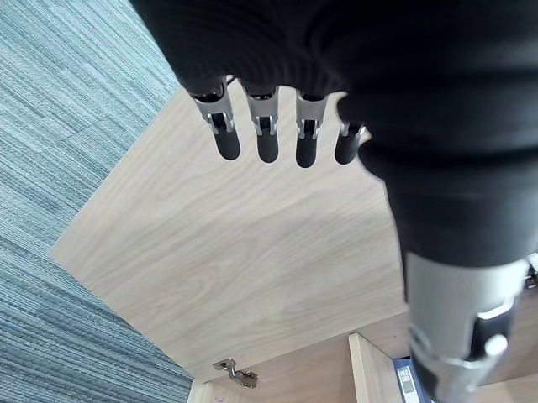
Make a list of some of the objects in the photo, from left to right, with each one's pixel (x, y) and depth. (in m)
1. light wood cabinet: [280, 280]; 0.343 m
2. blue binder: [411, 390]; 0.339 m

